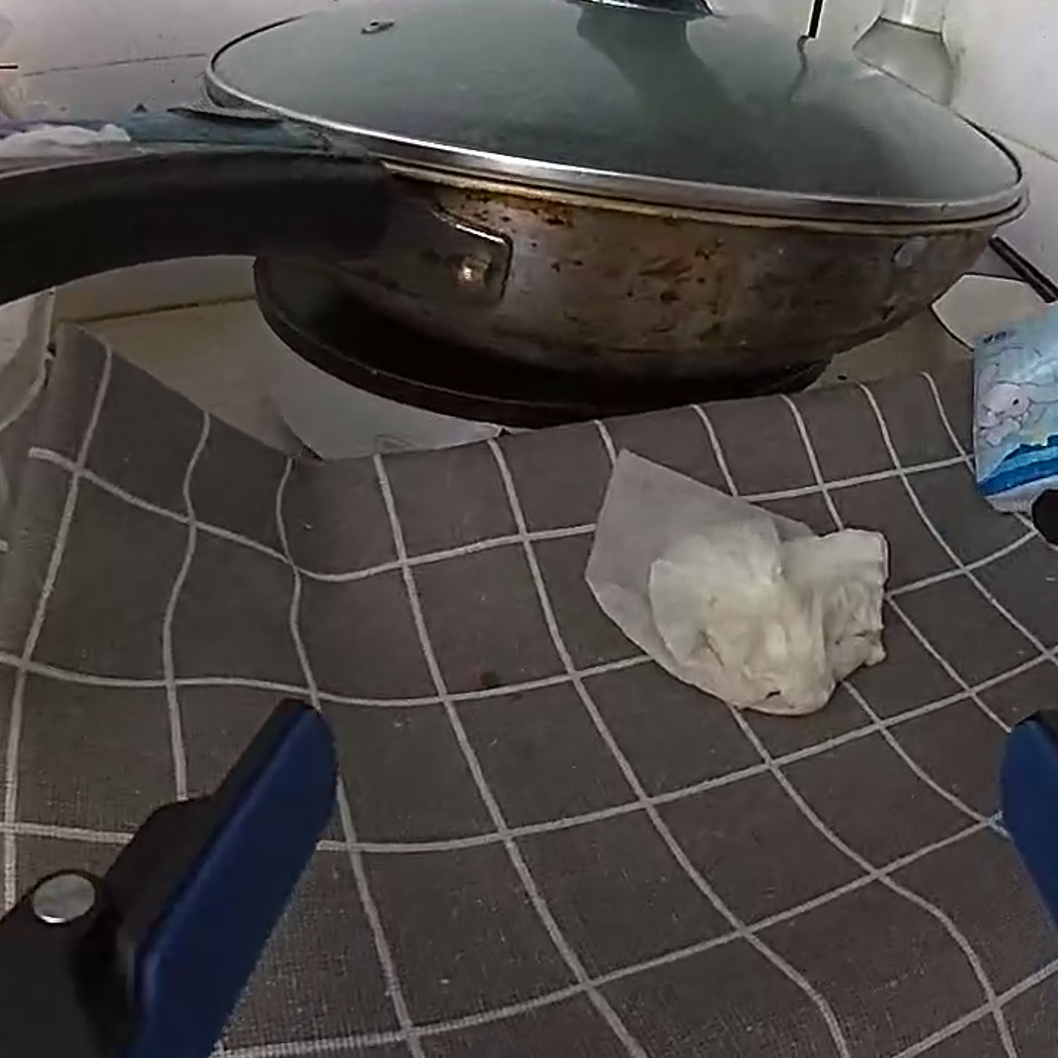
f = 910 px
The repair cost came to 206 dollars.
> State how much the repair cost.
206 dollars
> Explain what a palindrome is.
A palindrome is a word or phrase that reads the same forwards and backwards, such as "level".
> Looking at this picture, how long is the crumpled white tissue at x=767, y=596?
81 mm.
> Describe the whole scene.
A stained metal pan with a glass lid and a black handle stands at the back. In front of it, a crumpled whitish item lies on a grey checked cloth, with a blue and white packet partly visible at the right. Two blue-padded gripper jaws reach in from the lower left and right edges.
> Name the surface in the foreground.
A dark grey cloth with a light grid pattern
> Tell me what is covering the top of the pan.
A glass lid with a metal rim
